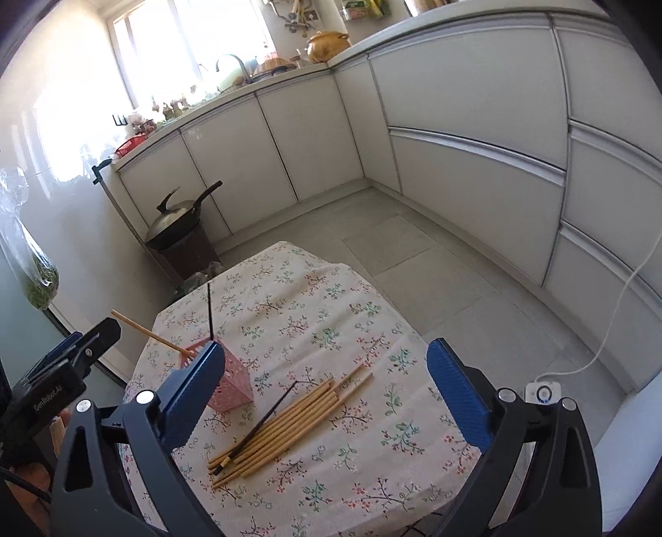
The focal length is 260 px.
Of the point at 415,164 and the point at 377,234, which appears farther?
the point at 377,234

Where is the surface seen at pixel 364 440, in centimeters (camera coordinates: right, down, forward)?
(4.6, 20.7, 26.4)

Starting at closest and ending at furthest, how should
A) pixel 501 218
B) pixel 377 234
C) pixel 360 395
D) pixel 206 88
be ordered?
pixel 360 395 < pixel 501 218 < pixel 377 234 < pixel 206 88

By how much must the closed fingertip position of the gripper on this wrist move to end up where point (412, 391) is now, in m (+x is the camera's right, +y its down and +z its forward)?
(0.109, 0.117, 0.164)

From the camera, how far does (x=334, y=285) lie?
1.636 ft

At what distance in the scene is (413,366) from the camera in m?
0.32

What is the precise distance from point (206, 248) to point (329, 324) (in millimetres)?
890

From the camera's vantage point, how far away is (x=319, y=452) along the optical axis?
266 millimetres

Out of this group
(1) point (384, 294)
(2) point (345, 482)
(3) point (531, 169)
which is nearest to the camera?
(2) point (345, 482)

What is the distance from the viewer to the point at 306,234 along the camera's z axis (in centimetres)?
125.0

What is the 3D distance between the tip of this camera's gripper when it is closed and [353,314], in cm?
30.1

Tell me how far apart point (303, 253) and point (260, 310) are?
0.664ft

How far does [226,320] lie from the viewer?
19.87 inches

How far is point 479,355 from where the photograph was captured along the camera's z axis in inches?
21.08

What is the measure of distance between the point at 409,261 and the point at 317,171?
732mm

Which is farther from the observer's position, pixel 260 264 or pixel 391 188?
pixel 391 188

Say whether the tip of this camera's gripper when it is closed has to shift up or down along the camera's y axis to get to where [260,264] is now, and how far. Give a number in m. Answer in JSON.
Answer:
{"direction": "up", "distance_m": 0.059}

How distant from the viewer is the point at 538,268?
1.605 feet

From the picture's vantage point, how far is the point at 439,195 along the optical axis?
808 millimetres

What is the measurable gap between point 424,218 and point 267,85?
96.7 cm

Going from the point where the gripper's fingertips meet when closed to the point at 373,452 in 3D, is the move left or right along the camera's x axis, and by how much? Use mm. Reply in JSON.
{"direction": "right", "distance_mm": 55}

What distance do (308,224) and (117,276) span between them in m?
0.95

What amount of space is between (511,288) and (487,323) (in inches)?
6.32

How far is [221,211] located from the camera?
122.7 centimetres

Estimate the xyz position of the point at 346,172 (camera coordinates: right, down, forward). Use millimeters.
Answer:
(105, -564, 1335)

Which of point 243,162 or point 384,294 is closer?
point 384,294

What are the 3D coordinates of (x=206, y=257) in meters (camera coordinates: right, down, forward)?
(-0.554, -0.076, 1.084)
